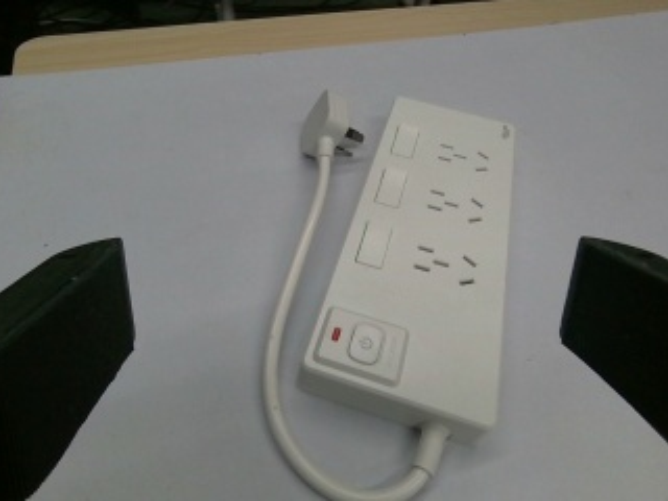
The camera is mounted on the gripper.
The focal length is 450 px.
**Question:** Distance of the surface at (x=280, y=191) from the lens?
A) 29.0 cm
B) 13.3 cm
**Answer:** A

**Question:** I need to know which of the surface at (x=445, y=243) and the surface at (x=213, y=157) is farther from the camera.
A) the surface at (x=213, y=157)
B) the surface at (x=445, y=243)
**Answer:** A

**Question:** Quick one: the surface at (x=46, y=55) nearer the lens than the surface at (x=170, y=228)?
A) Yes
B) No
**Answer:** B

**Question:** Give an estimate of the distance between the surface at (x=445, y=243) and the surface at (x=280, y=191).
A) 11.0 cm
B) 17.2 cm
**Answer:** A

**Question:** Under 20 cm from the camera, the surface at (x=205, y=247)?
A) No
B) Yes
**Answer:** A

